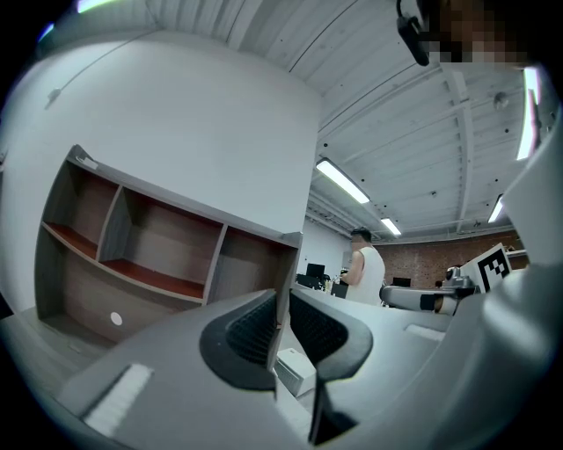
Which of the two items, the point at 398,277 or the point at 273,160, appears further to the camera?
the point at 398,277

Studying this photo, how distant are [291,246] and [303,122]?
857mm

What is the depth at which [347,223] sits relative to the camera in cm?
407.6

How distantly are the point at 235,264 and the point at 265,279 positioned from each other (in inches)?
5.24

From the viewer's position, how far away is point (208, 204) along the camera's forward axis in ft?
1.398

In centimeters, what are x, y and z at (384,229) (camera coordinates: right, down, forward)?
(343.4, 17.6, 370.6)

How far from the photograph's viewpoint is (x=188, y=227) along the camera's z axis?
0.387m

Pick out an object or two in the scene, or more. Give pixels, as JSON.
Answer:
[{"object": "hutch", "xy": [150, 247]}]

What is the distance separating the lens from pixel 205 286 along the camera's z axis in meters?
0.284

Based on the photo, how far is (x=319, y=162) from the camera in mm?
1538

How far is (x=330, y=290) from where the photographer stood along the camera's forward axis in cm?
240.0

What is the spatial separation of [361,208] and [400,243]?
2351mm

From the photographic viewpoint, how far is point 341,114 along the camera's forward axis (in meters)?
1.209

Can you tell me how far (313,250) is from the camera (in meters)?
4.078

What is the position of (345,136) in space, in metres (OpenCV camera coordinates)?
(0.867, -1.184, 1.481)

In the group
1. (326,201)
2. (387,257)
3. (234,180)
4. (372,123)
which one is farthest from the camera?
(387,257)

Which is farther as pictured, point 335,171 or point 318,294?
point 335,171

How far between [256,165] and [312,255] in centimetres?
386.5
